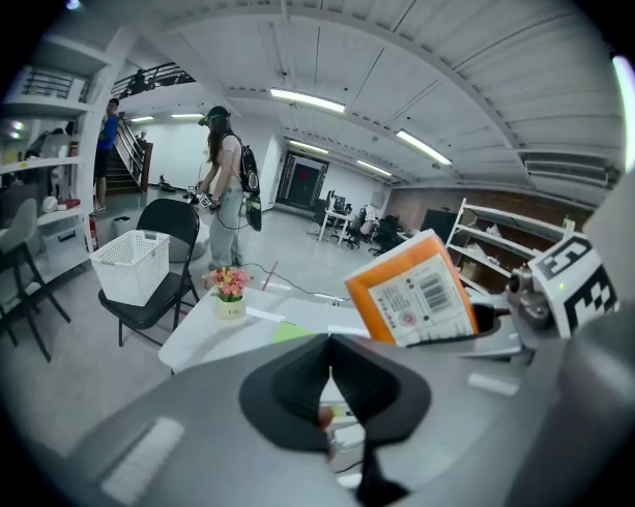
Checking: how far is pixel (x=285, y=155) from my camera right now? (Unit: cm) 545.8 cm.
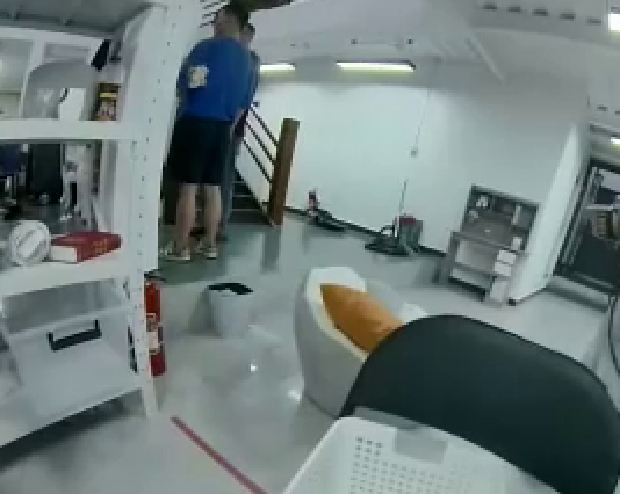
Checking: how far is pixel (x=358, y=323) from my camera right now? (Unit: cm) 131.0 cm.
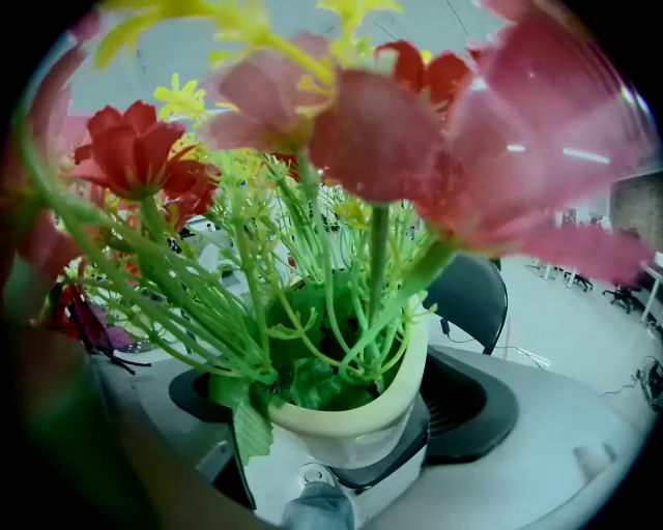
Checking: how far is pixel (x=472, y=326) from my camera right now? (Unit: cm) 26.5 cm.
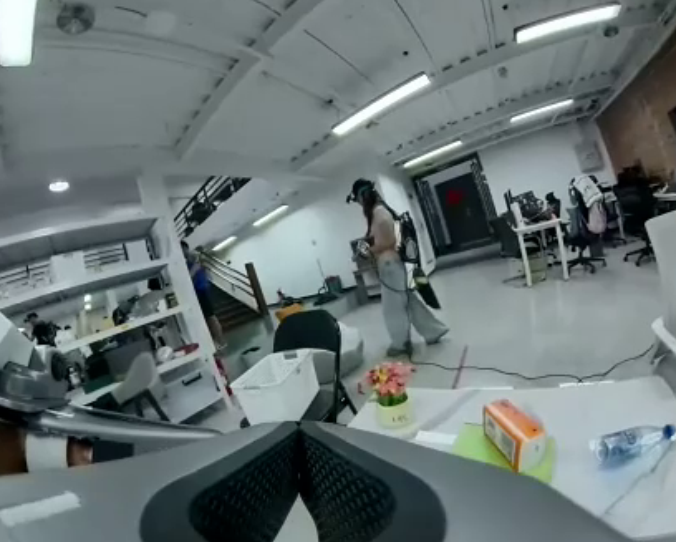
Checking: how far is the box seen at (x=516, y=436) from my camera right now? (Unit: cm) 39.4 cm.
